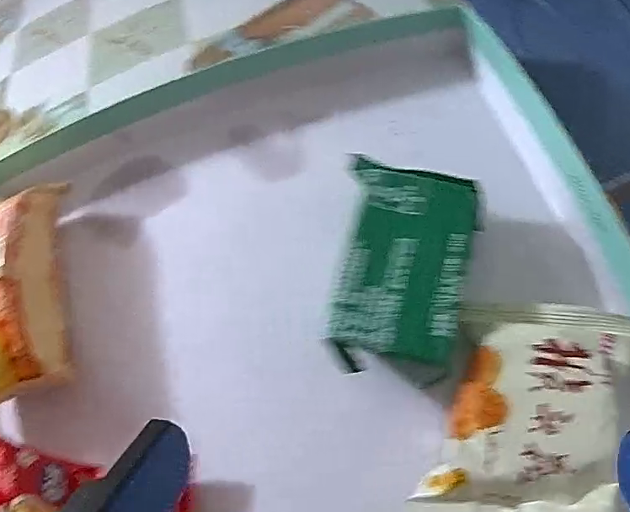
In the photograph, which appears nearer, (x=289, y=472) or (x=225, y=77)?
(x=289, y=472)

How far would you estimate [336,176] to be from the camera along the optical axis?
8.49 inches

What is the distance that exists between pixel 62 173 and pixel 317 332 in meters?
0.151

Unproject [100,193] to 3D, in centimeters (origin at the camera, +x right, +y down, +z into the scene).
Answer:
(-10.3, -3.0, 23.2)

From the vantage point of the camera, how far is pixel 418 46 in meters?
0.229

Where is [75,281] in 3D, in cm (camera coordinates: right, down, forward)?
(-10.7, 1.0, 21.4)

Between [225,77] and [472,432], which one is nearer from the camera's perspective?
[472,432]

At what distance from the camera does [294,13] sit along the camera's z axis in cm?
26.9

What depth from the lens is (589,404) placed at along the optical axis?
0.456ft

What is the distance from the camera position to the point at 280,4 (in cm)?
27.4

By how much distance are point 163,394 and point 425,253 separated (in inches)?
4.30

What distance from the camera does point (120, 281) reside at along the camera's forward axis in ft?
0.688

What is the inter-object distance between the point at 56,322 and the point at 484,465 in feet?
0.547

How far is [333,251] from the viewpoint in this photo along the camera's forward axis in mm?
201

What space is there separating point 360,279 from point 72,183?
0.523 ft

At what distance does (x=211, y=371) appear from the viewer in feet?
0.613

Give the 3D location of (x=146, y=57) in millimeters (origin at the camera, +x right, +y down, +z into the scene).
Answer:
(-100, -113, 273)

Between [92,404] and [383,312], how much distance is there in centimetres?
12.2

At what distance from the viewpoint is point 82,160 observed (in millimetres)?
232

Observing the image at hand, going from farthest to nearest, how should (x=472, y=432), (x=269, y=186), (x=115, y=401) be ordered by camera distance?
(x=269, y=186), (x=115, y=401), (x=472, y=432)

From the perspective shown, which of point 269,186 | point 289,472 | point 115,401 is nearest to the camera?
point 289,472

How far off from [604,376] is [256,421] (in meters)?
0.119
